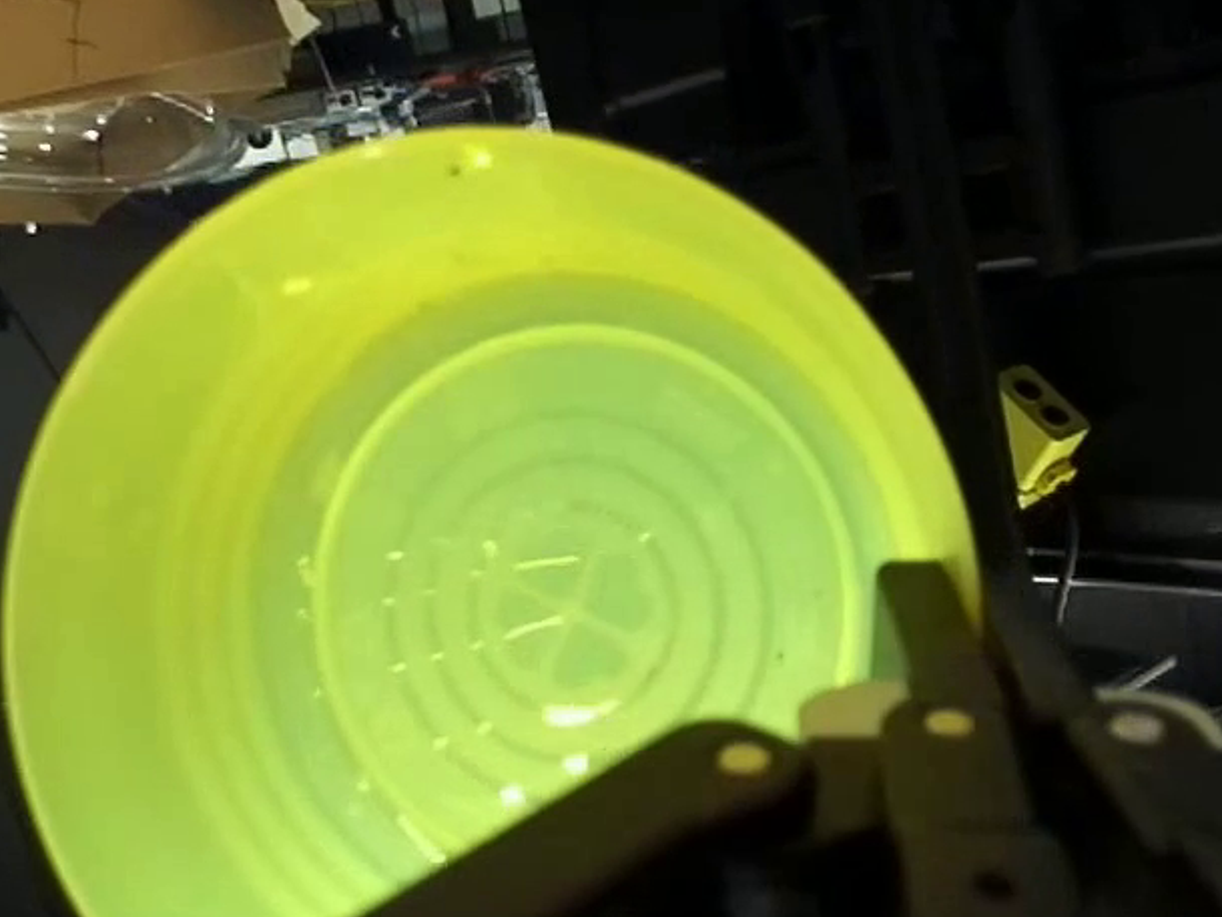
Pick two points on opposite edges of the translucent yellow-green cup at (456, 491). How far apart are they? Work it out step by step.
True span ≈ 11.8 cm
Opposite edges: (6, 699), (859, 306)
Apparent span = √((859 - 6)² + (699 - 306)²) = 939 px
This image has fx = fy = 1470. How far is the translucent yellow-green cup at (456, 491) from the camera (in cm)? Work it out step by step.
Distance from the camera = focal length × true span / apparent span = 1470 × 11.8 / 939 = 18.5 cm
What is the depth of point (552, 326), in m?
0.197
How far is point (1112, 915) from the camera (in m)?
0.114
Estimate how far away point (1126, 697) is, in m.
0.132
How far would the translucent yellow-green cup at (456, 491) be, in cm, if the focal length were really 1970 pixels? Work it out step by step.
Distance from the camera = focal length × true span / apparent span = 1970 × 11.8 / 939 = 24.8 cm
